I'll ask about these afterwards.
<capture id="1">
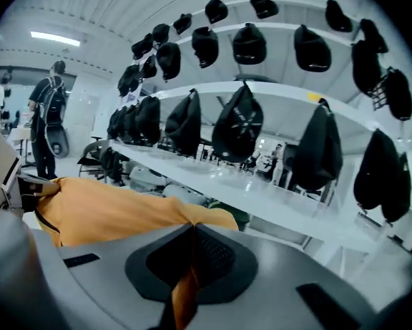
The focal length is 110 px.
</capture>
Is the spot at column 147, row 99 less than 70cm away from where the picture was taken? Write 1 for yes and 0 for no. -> 1
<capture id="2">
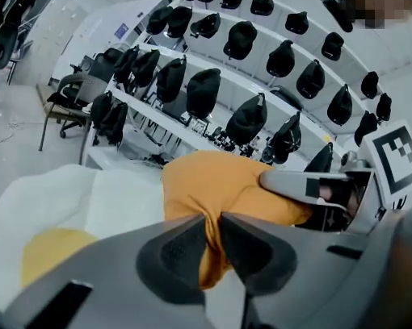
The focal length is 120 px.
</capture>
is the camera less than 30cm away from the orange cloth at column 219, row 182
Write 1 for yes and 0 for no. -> 1
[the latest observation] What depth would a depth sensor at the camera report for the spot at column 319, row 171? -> 43.5cm.
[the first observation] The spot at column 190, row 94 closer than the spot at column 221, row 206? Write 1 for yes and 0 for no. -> 1
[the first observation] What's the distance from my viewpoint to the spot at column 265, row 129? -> 76.4cm.
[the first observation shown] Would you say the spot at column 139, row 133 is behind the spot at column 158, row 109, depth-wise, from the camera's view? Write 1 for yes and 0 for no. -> 1
